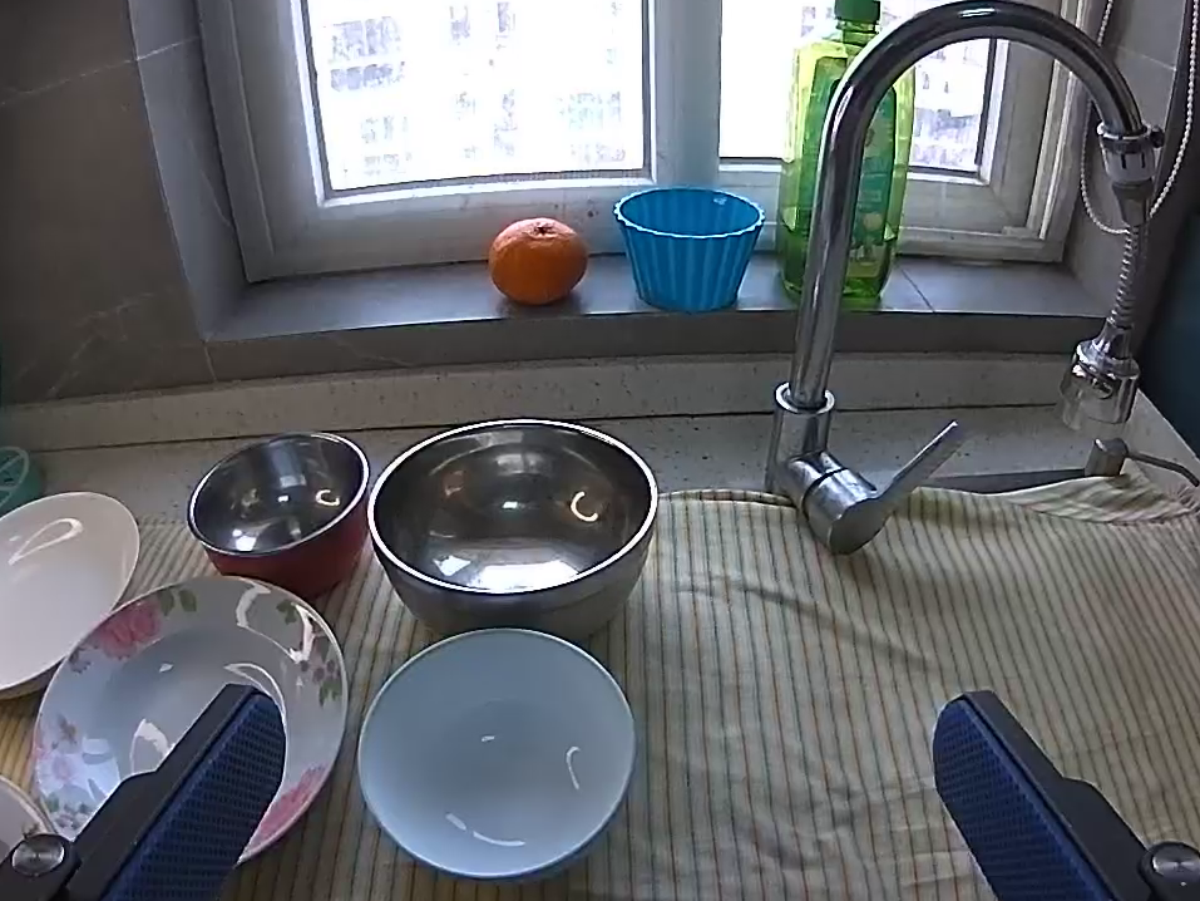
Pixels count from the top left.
**Write the position of the green soap bottle relative to the camera as x, y, z, in m, using the axes x right, y forward, z up.**
(0.203, 0.523, 0.205)

**Where in 3D space is the faucet, relative to the camera? Use the camera axes x right, y forward, z up and give the answer in m.**
(0.115, 0.399, 0.091)

**so where's the blue cup relative to the camera? x, y, z please, in m, axes x right, y forward, z up.**
(0.057, 0.527, 0.155)

